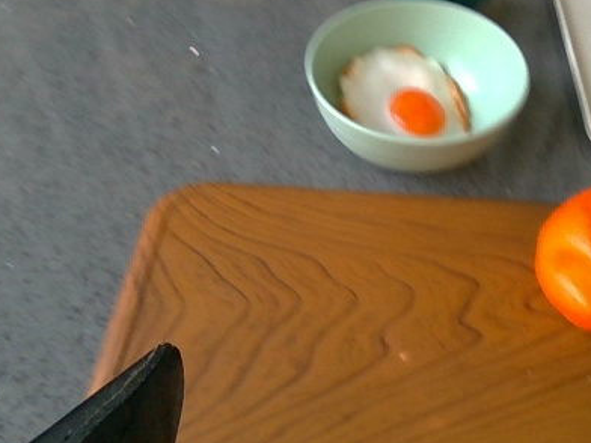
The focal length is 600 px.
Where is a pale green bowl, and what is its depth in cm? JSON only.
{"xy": [478, 53], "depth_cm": 39.5}
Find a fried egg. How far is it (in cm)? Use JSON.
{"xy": [398, 91], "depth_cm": 38.3}
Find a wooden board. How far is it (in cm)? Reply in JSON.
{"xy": [401, 425], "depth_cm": 27.2}
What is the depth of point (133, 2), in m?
0.48
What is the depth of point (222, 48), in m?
0.45
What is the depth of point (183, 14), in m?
0.47
